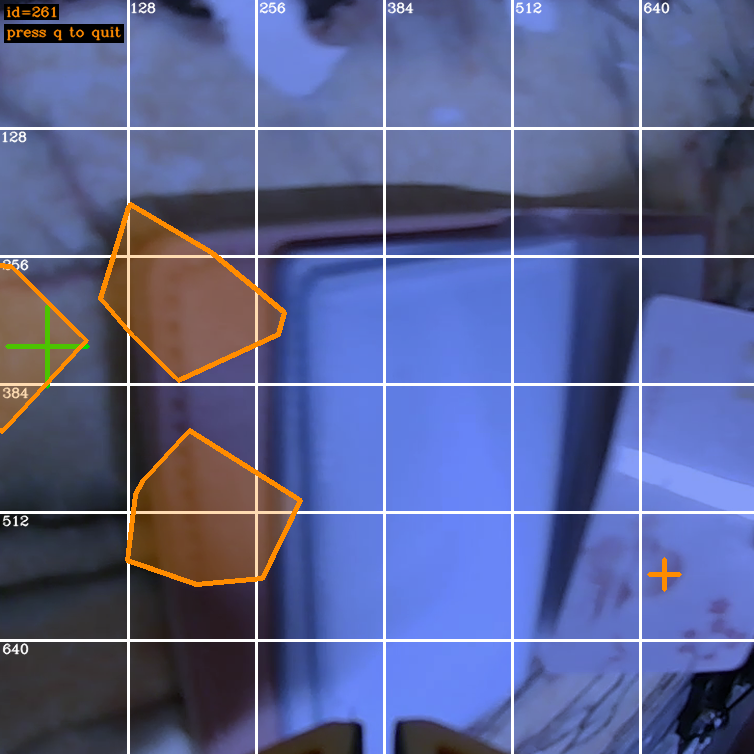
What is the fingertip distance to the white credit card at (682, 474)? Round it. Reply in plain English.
The white credit card at (682, 474) sits 8 cm from the gripper's fingertips.
